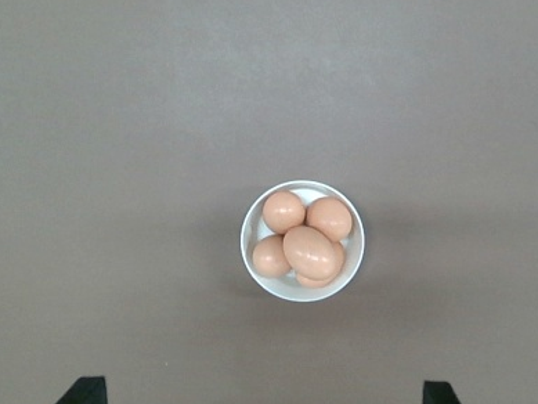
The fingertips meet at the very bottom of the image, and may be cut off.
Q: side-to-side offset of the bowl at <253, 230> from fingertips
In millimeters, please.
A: left: 37mm
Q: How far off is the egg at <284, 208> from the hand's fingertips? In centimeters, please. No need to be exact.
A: 35cm
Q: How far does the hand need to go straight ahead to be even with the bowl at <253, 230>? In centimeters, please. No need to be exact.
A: 38cm
